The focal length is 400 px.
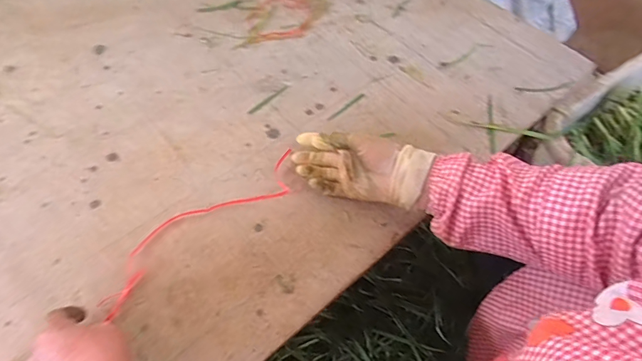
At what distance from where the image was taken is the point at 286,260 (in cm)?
45.2

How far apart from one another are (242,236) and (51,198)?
0.236m

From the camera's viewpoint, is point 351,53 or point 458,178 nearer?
point 458,178

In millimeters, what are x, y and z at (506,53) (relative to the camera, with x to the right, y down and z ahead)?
(302, -207, 647)

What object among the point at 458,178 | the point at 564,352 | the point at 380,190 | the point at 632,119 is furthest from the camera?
the point at 632,119

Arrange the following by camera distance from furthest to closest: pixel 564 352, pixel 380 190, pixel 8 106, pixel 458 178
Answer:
pixel 8 106 → pixel 380 190 → pixel 458 178 → pixel 564 352

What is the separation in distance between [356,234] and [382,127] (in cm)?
17.4

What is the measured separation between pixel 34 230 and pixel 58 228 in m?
0.027

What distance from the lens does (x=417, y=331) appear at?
629mm

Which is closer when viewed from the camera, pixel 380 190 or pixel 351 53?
pixel 380 190

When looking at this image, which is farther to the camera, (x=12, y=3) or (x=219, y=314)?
(x=12, y=3)

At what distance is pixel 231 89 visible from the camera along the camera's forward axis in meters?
0.590

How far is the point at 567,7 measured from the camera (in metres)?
1.156

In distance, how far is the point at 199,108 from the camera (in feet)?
1.857

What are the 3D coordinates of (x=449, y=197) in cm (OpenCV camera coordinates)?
(12.8, 1.7, 39.6)

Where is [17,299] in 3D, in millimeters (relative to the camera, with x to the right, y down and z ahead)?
(-315, 124, 413)

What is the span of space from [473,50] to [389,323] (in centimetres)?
46.5

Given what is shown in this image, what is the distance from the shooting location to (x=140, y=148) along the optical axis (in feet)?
1.716

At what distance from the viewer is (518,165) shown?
1.291 feet

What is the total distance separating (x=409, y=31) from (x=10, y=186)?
616mm

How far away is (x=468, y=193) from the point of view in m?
0.390

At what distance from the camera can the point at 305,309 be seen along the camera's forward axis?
42.3 centimetres

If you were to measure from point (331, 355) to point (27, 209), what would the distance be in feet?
1.588
